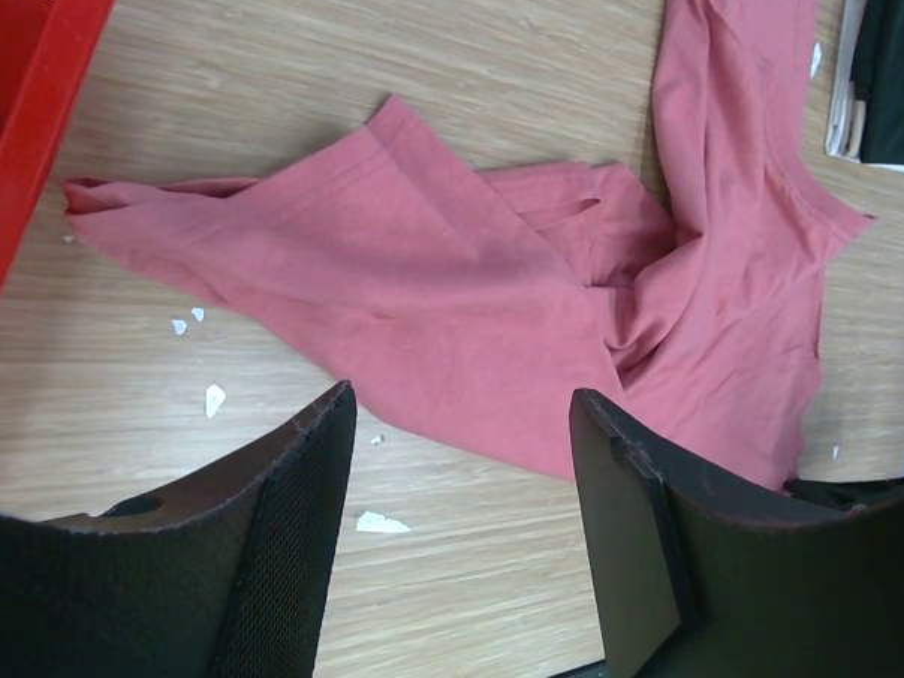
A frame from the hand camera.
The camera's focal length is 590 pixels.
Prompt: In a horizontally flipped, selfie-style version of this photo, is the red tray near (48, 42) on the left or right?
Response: right

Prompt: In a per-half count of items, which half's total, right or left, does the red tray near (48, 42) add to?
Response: left

